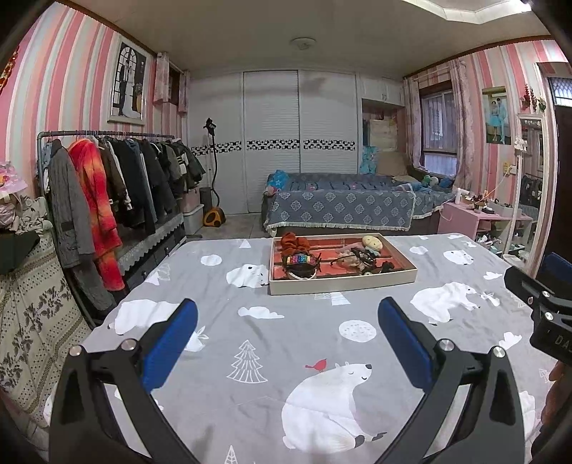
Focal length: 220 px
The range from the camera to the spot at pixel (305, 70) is 9.9 ft.
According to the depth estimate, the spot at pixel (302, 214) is 5.9 ft from the camera.
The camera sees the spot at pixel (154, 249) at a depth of 6.2 ft.
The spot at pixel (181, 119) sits 10.3 ft from the camera.
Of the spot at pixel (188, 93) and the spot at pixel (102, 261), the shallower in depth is the spot at pixel (102, 261).
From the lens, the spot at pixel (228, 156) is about 11.6 ft away.
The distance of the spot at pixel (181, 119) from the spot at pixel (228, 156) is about 3.8 ft.
